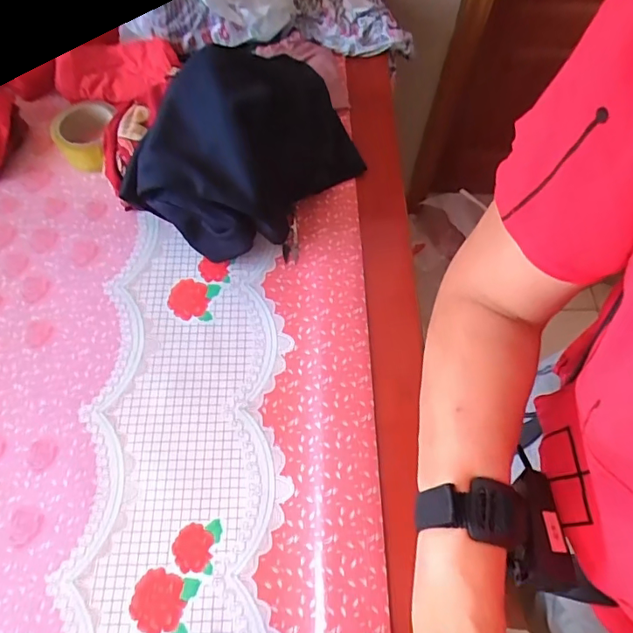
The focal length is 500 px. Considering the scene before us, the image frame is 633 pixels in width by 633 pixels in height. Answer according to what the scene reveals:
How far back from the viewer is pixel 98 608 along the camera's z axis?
490mm

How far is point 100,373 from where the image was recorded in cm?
59.5

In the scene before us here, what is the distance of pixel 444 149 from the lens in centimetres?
133.7

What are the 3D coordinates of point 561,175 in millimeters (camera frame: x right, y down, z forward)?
(122, -70, 247)

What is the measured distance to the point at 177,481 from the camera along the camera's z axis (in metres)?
0.547

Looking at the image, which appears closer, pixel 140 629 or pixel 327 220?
pixel 140 629

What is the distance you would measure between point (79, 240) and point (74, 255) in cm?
2.3

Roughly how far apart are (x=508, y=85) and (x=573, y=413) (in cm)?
106.4

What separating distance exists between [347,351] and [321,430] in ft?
0.335

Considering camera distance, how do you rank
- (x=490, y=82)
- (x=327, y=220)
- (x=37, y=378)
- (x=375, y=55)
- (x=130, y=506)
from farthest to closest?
1. (x=490, y=82)
2. (x=375, y=55)
3. (x=327, y=220)
4. (x=37, y=378)
5. (x=130, y=506)

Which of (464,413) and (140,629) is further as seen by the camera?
(140,629)

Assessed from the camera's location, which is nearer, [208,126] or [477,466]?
[477,466]

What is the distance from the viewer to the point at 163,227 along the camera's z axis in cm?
67.5

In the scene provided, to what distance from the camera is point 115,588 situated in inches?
19.62

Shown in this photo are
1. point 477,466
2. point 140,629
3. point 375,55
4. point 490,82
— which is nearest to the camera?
point 477,466

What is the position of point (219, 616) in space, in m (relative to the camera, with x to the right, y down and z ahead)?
(-0.095, 0.296, 0.491)

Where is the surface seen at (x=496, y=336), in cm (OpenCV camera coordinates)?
(11.9, 1.3, 32.9)

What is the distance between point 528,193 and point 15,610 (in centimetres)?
58.1

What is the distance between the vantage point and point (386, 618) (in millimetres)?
480

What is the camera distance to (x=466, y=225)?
1.386 meters

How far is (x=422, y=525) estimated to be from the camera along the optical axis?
0.310 meters

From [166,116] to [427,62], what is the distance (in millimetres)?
681

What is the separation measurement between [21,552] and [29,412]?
14.8 centimetres
